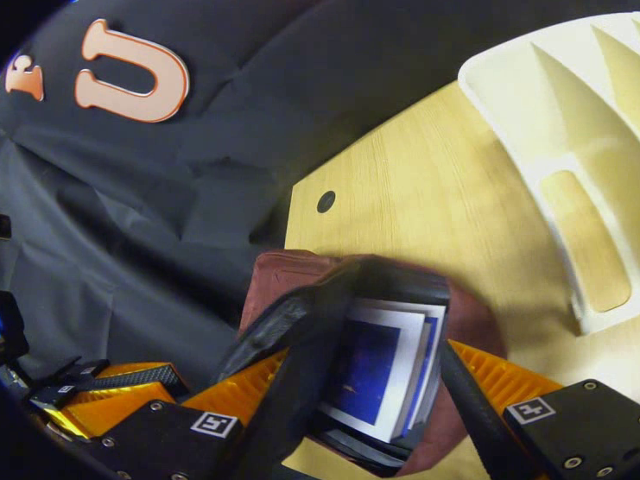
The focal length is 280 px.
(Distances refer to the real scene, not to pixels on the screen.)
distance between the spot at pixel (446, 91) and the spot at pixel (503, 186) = 26.0 cm
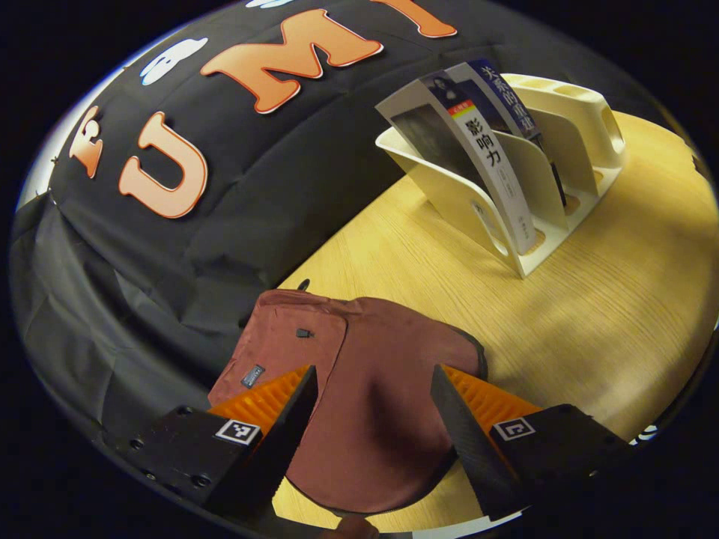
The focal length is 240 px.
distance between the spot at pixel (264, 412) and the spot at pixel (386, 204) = 59.9 cm
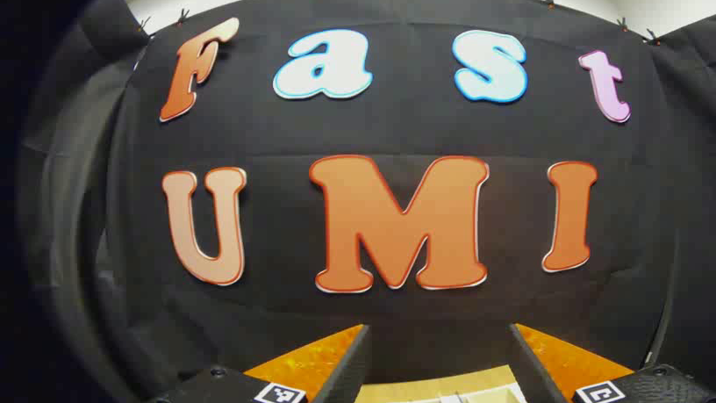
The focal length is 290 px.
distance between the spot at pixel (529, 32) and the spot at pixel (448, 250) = 71.7 cm
